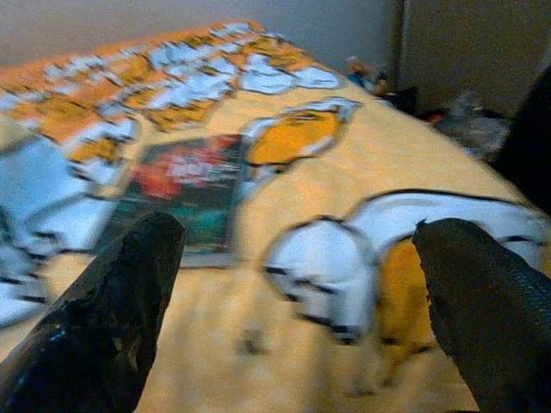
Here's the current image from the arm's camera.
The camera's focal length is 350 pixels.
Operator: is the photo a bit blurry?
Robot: yes, much of the photo looks blurry.
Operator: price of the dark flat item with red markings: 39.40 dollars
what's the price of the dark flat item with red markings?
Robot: it's priced at 39.40 dollars.
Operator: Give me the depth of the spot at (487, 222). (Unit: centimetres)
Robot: About 29.4 centimetres.
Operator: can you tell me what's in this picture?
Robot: a blurry view between two black gripper fingers of a yellow and orange cloth with cartoon-like white and orange figures, with a dark flat rectangular item with red markings lying on it and some clutter off to the far side.
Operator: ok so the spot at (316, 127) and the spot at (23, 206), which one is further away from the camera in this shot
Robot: The spot at (316, 127).
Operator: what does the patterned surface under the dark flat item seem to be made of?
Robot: fabric, like a bedsheet
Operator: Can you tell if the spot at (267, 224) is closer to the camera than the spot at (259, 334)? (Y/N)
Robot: N.
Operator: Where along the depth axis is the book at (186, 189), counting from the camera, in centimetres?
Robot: About 35.7 centimetres.
